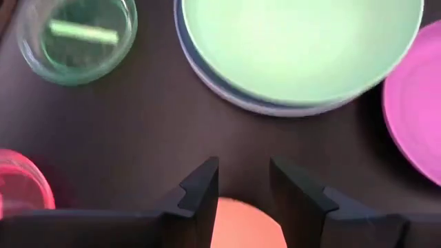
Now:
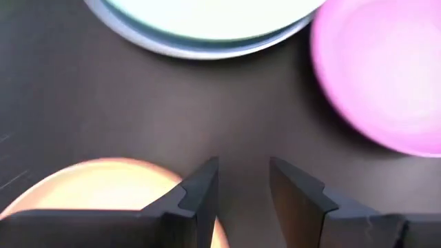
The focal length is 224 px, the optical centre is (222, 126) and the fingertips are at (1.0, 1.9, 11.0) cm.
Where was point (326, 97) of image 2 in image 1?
[393, 140]
